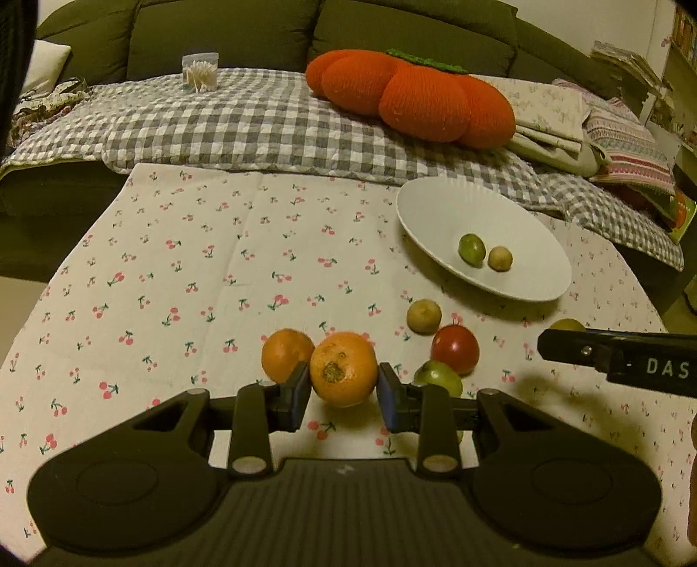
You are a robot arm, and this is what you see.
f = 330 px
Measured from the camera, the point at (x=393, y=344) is 24.4 cm away.
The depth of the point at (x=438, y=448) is 6.8 cm.
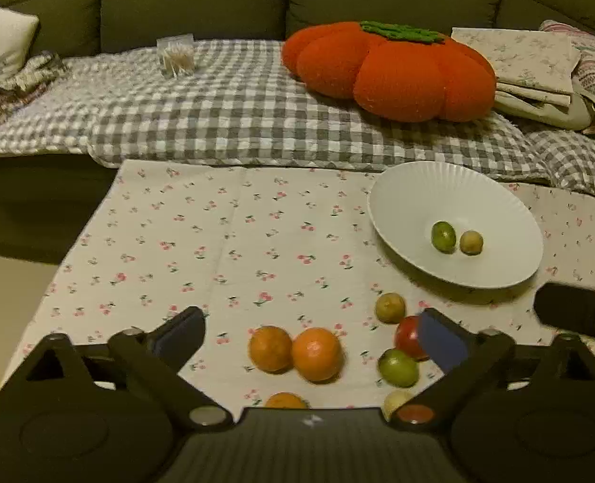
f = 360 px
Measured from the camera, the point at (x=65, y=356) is 7.4 cm away.
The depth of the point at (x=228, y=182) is 45.5 cm.
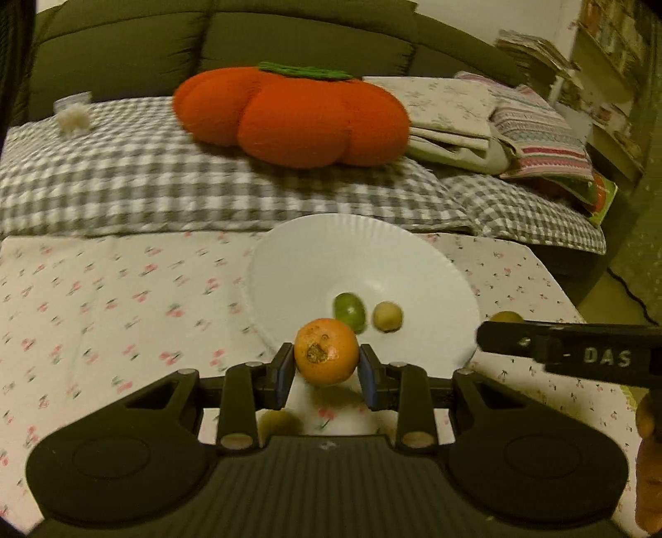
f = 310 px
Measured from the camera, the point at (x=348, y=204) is 37.6 cm away.
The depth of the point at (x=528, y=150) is 52.4 cm.
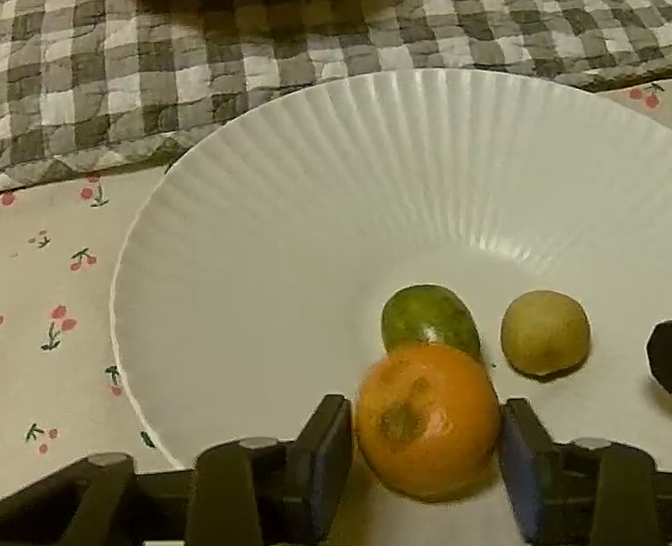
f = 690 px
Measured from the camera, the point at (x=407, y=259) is 24.4 cm away.
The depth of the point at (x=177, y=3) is 30.8 cm.
